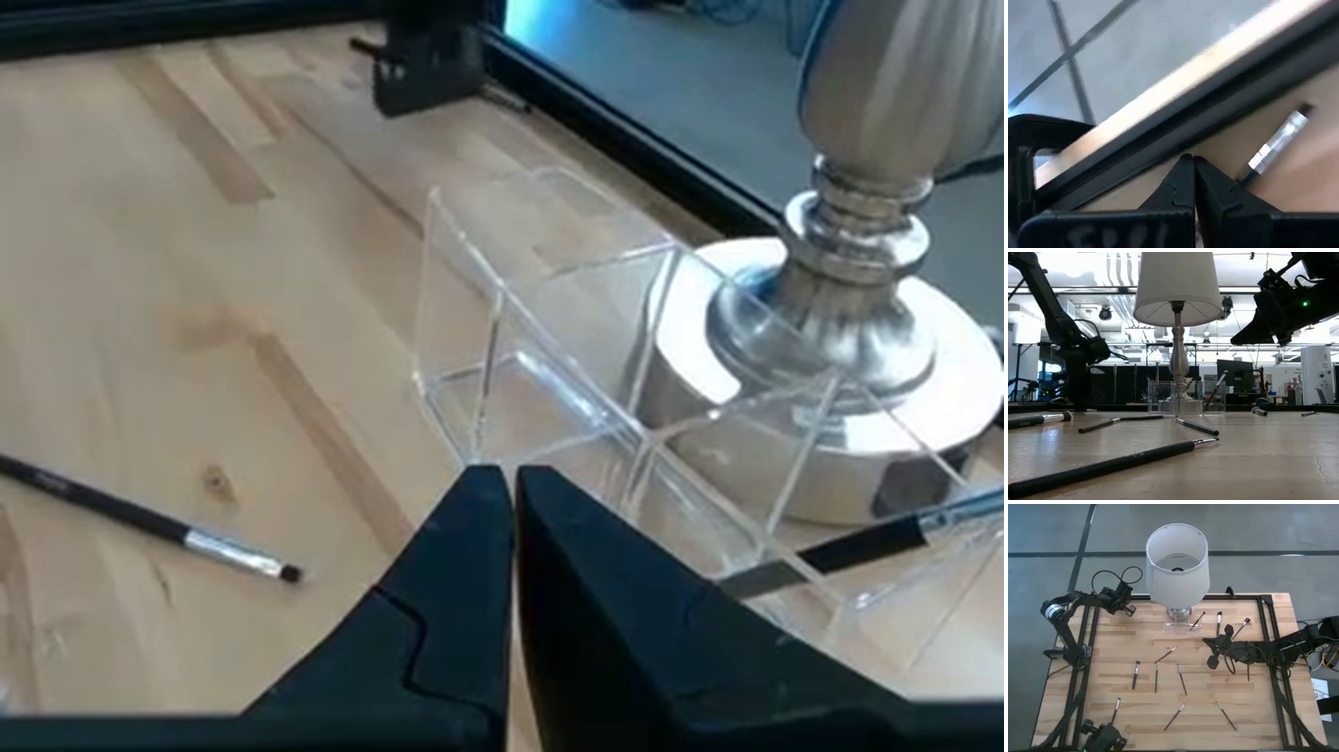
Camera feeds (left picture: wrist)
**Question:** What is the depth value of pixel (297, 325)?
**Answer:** ~14.7 inches

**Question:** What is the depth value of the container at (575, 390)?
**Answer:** ~14.4 inches

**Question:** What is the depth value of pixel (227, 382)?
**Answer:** ~13.5 inches

